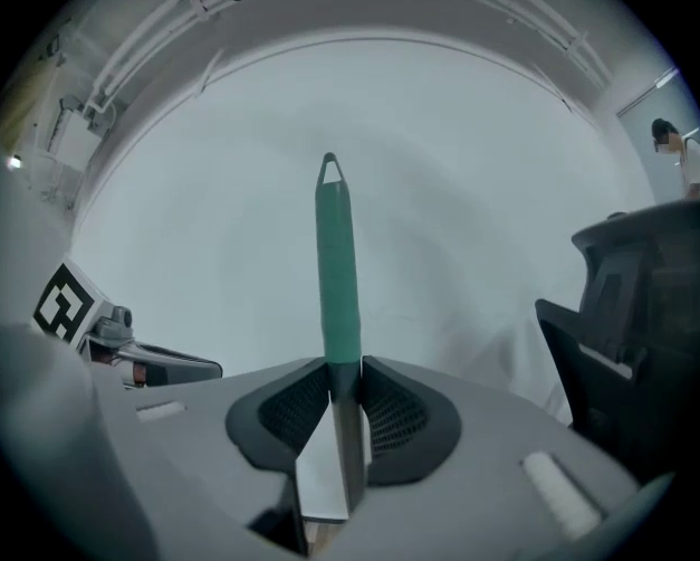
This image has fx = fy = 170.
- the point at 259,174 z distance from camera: 37.9 cm
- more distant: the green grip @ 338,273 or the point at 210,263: the point at 210,263
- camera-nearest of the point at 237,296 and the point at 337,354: the point at 337,354
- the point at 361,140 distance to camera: 36.6 cm
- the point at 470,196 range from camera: 35.0 cm
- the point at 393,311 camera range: 36.1 cm
